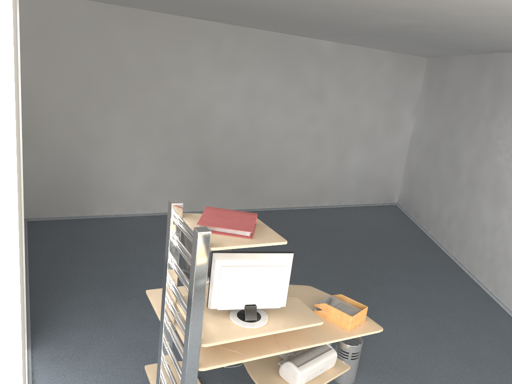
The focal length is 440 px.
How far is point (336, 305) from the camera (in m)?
3.215
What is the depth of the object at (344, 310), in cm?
321.5
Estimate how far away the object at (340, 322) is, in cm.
323.0
